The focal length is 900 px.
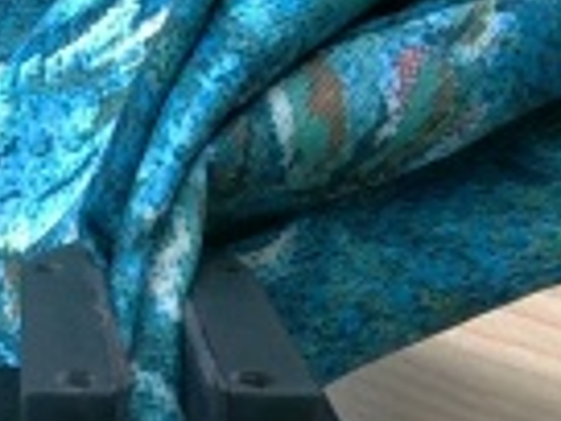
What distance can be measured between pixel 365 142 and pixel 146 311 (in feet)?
0.102

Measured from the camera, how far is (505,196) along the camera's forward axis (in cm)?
12.8

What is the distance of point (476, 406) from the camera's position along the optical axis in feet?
0.770

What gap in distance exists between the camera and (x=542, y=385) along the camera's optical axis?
9.31 inches

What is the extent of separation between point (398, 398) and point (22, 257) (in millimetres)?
159

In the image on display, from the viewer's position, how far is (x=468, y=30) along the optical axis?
0.108 metres

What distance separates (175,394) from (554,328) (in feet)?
0.580

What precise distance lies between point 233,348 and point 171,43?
36mm

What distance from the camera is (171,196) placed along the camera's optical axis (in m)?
0.096

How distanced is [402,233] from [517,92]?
0.023 metres

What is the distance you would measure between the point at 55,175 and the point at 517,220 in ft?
0.200

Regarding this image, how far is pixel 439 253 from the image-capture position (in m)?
0.126

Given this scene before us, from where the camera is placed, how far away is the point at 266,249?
11.8 cm

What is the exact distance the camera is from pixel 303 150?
0.335 feet

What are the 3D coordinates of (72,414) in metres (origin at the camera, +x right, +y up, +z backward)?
(-0.018, -0.017, -0.074)

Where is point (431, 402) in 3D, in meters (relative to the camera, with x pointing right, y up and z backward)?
(0.036, -0.048, -0.238)

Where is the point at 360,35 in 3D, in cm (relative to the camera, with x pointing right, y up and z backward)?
(0.8, 1.9, -10.6)

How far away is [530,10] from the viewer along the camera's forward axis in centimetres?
10.9
